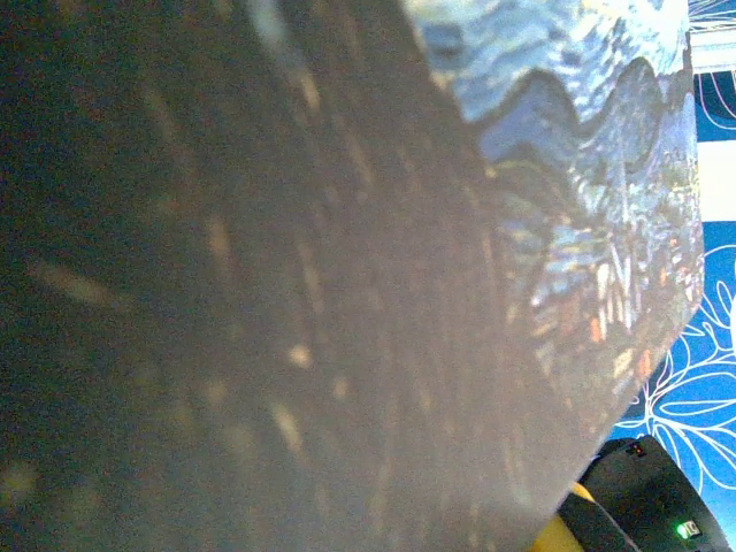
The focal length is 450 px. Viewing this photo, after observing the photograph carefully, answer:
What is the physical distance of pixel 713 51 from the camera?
60.6 cm

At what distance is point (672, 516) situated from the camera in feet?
0.715

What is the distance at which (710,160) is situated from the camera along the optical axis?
62.1 cm

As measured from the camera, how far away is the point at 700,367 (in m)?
0.585

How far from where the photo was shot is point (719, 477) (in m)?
0.561

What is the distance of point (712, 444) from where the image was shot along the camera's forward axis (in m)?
0.568

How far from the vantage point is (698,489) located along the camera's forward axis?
1.843 ft

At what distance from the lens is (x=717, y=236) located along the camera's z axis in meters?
0.606

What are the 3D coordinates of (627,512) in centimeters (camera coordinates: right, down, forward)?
(13.1, 12.0, 22.6)

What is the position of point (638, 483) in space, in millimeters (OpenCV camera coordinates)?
(139, 107, 230)
